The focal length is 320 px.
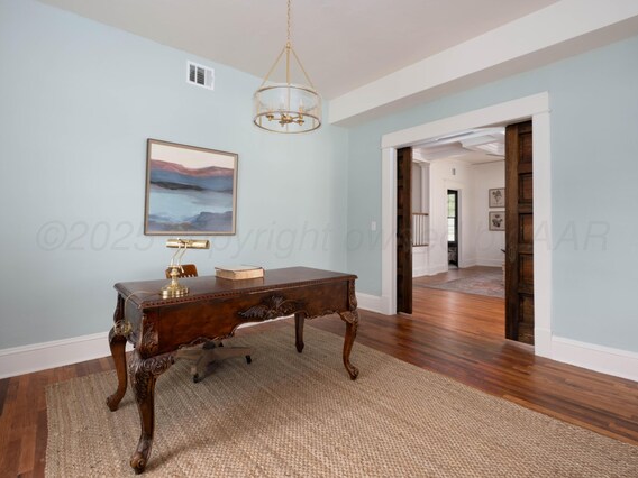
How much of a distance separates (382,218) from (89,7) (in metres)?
3.66

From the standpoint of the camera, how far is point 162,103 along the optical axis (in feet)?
10.6

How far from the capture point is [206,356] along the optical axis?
244 cm

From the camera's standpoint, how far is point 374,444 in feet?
5.35

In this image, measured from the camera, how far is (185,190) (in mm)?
3332

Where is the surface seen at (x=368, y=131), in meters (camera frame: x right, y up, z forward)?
(0.73, 1.55, 4.61)

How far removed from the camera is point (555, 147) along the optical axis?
2831mm

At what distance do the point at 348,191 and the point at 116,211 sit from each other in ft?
10.0

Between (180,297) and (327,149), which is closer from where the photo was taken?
(180,297)

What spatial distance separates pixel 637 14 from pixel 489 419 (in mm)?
2952

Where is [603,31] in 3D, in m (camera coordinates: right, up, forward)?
(2.18, 1.59, 2.41)

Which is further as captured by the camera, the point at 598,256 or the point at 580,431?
the point at 598,256

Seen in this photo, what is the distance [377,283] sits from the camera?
4.46m

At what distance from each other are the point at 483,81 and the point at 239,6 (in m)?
2.45

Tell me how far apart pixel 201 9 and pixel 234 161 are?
56.5 inches

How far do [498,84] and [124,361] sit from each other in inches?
158

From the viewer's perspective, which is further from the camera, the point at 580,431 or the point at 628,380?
the point at 628,380

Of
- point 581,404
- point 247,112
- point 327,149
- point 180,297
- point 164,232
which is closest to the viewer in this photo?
point 180,297

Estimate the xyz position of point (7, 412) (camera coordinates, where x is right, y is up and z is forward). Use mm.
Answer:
(-1908, -1063, 1971)

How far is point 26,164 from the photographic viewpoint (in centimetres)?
256

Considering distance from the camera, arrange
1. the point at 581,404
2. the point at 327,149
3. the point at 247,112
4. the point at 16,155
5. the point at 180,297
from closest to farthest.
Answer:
the point at 180,297
the point at 581,404
the point at 16,155
the point at 247,112
the point at 327,149

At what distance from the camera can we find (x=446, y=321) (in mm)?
3944

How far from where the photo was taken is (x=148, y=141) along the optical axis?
3.11m
